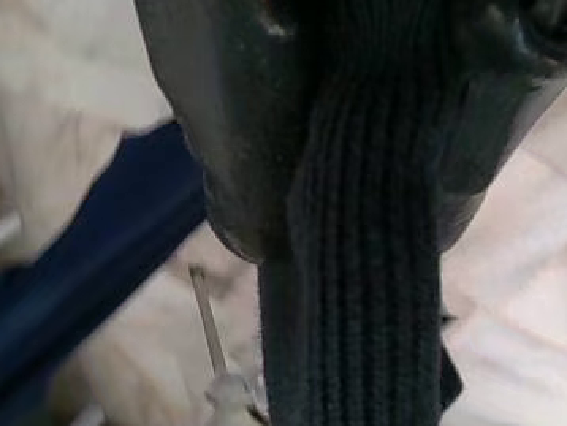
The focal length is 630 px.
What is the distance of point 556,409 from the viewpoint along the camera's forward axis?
1.054 meters

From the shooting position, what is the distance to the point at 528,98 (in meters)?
0.066

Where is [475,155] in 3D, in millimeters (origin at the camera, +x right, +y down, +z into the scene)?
(21, -6, 70)

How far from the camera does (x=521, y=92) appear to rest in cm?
6.3

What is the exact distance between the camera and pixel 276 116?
64mm

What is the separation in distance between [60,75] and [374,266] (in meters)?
1.164

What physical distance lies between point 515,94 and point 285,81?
2.3 centimetres

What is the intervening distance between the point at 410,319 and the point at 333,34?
0.027m

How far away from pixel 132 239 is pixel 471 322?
0.738 m

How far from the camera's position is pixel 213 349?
3.323 feet

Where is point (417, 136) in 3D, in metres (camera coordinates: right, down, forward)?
(0.012, -0.007, 0.057)

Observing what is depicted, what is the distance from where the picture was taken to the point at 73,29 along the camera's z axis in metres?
1.066

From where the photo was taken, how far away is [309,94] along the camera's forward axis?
0.204 feet

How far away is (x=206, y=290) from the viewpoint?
115.0 centimetres

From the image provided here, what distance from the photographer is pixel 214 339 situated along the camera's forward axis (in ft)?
3.388

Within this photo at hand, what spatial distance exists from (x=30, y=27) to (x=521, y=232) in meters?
0.867

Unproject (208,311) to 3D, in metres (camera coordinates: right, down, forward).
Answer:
(-0.131, 0.172, 1.096)
